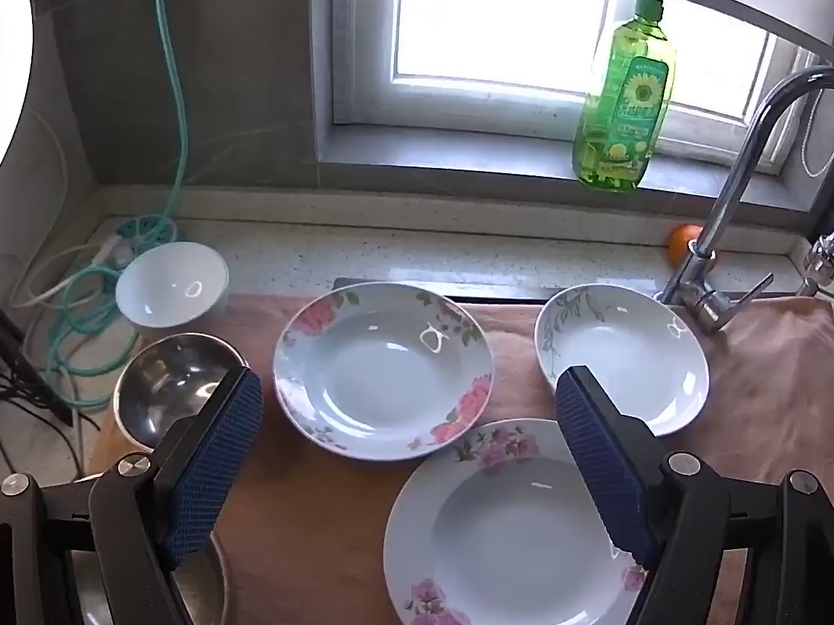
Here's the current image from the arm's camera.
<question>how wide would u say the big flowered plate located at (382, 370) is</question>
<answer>0.175 m</answer>
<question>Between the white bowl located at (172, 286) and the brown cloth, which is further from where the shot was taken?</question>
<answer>the white bowl</answer>
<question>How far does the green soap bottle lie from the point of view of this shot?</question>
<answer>0.465 m</answer>
